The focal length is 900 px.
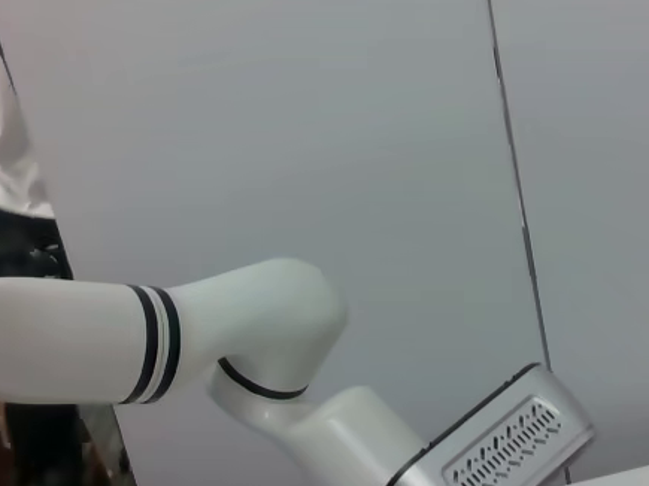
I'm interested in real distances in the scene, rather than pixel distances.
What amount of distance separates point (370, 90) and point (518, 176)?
0.467ft

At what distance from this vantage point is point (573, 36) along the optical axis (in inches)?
28.23

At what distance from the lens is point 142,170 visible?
0.76m

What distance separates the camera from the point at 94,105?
0.75 metres

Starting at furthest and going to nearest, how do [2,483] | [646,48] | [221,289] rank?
[2,483] → [646,48] → [221,289]

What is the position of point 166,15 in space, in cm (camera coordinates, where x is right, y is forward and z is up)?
(-12.4, 72.7, 17.9)

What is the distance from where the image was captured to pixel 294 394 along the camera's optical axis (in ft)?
1.55

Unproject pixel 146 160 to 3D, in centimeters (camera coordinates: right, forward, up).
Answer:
(-14.5, 75.7, 6.8)

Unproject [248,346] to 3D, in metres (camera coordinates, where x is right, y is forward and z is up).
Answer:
(-0.038, 0.456, -0.052)

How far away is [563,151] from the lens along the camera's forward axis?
0.74 m

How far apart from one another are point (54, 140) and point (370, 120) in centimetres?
25.8

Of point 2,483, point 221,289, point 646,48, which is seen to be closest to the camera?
point 221,289

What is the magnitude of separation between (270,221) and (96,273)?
0.511 ft

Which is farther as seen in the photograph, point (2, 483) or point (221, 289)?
point (2, 483)

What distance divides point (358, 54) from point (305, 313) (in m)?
0.33

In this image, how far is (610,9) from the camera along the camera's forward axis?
710 mm

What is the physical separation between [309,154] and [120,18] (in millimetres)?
181

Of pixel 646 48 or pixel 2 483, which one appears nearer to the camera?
pixel 646 48

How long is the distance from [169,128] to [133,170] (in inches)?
1.83

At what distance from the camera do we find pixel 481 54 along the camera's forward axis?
28.46 inches

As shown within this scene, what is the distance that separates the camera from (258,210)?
0.76 meters

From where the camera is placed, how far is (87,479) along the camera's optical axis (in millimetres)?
2496

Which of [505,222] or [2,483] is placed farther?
[2,483]
